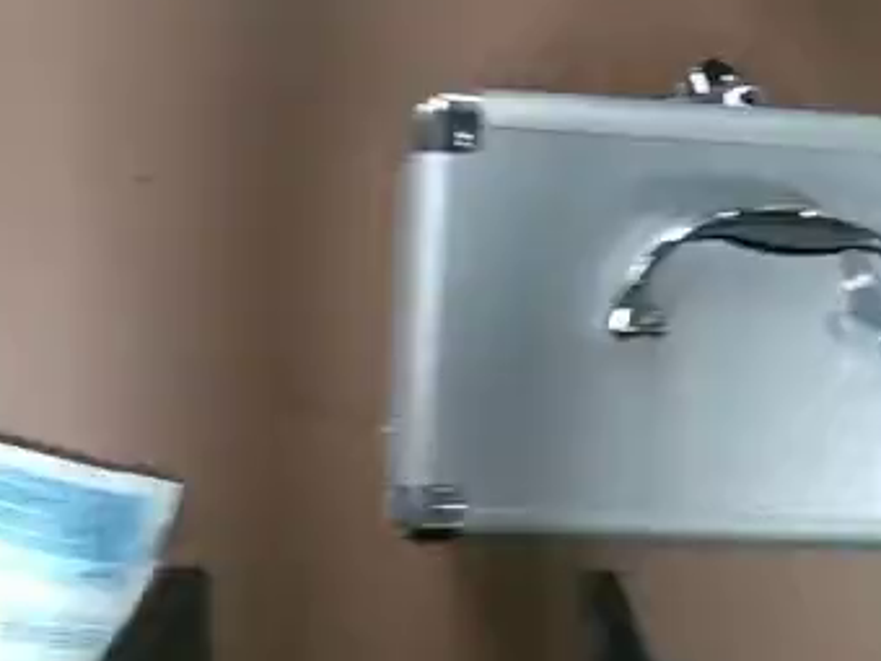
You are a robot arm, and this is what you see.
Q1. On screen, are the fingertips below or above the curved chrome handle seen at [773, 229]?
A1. below

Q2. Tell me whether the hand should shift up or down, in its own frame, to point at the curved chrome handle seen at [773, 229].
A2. up

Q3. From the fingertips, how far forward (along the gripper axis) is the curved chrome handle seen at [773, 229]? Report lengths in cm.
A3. 19.8

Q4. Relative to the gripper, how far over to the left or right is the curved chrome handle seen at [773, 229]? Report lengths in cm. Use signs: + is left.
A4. -11.7

